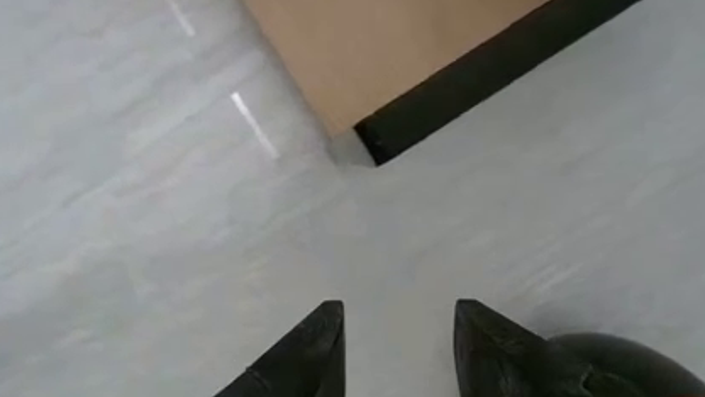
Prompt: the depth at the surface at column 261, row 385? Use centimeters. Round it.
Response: 7 cm

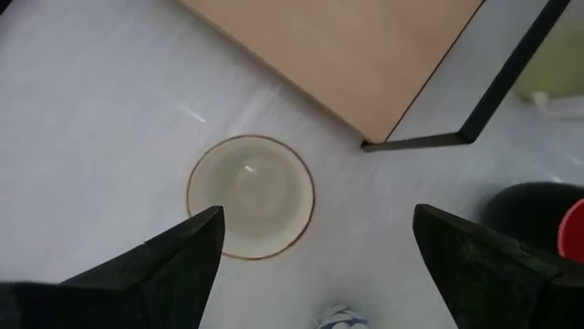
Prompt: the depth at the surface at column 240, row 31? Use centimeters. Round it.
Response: 29 cm

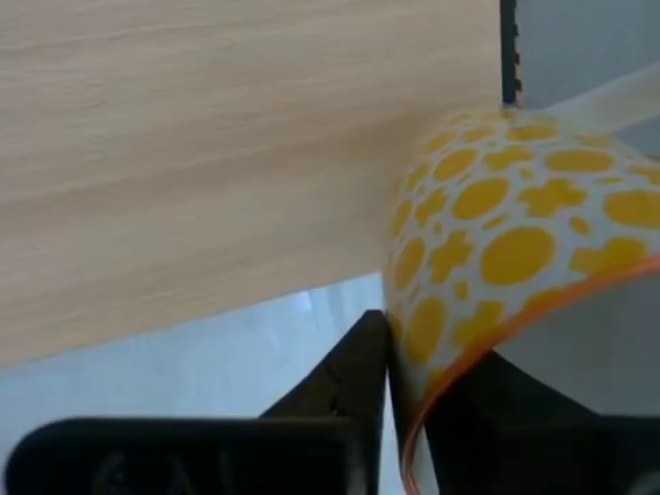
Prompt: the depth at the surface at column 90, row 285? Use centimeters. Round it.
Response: 18 cm

